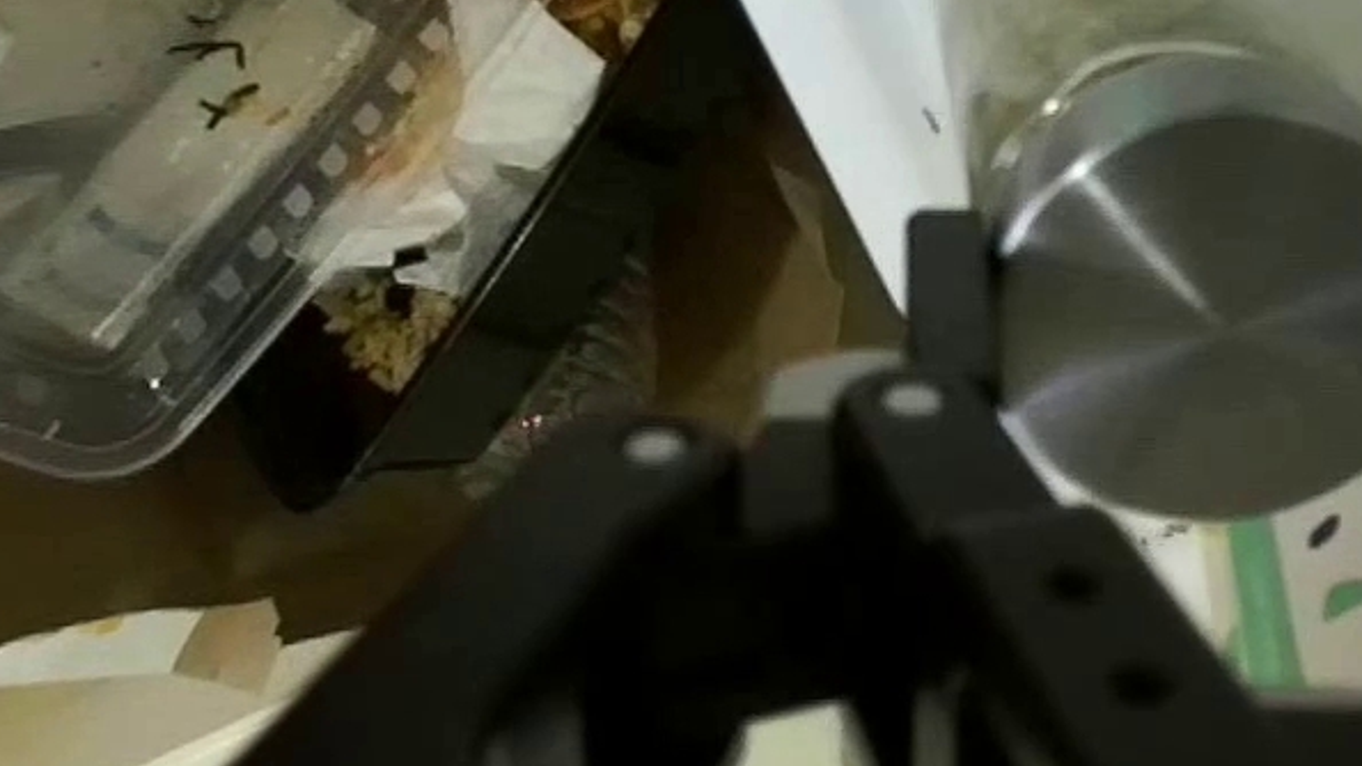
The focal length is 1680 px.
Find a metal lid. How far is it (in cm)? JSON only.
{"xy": [1232, 299], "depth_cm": 15.1}
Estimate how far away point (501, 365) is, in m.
0.450
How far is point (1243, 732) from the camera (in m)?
0.083
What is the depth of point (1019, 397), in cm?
15.4
